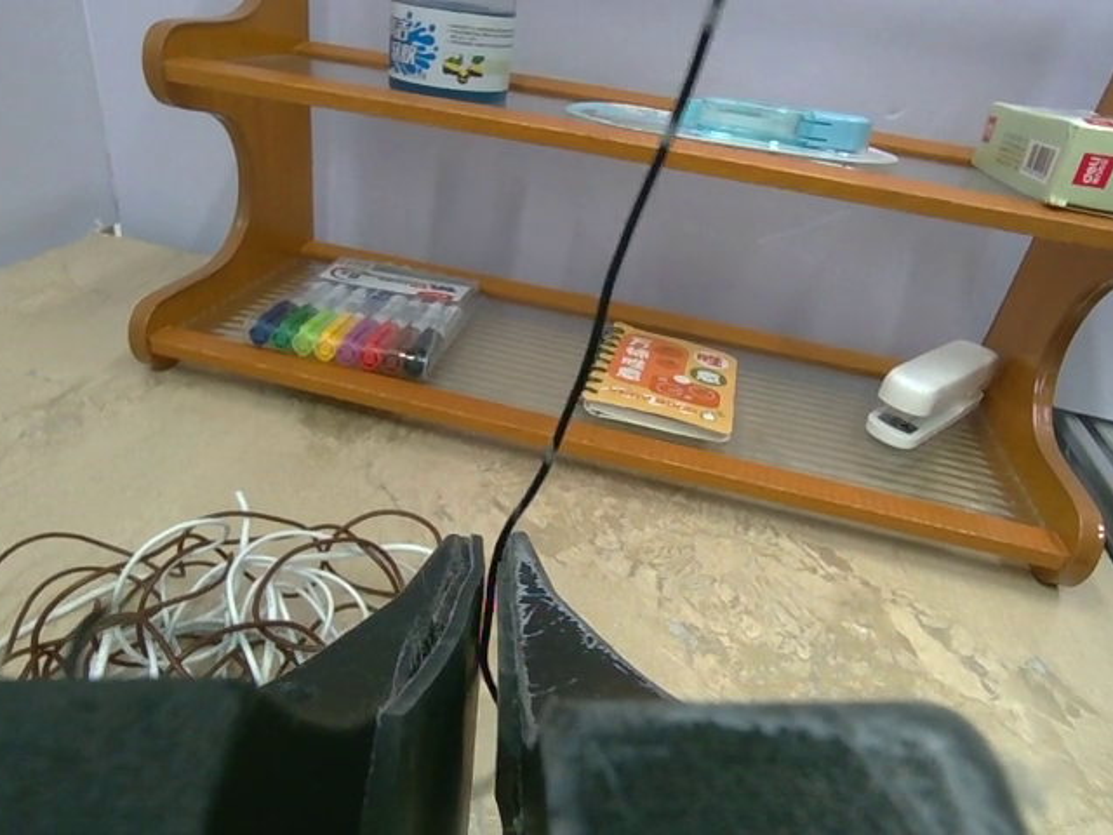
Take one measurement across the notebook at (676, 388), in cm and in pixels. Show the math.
Actual size ~ 8.0 cm
Edge pixels: (594, 366), (734, 404)
Size in the image = sqrt((734 - 594)**2 + (404 - 366)**2) = 145 px
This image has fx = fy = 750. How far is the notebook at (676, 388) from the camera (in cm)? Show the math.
Depth = focal length * actual size / size in the image = 750 * 8.0 / 145 = 41.4 cm
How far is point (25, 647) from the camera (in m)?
0.257
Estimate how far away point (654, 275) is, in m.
0.536
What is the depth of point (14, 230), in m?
0.533
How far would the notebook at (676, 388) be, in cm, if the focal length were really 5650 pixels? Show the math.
Depth = focal length * actual size / size in the image = 5650 * 8.0 / 145 = 311.7 cm
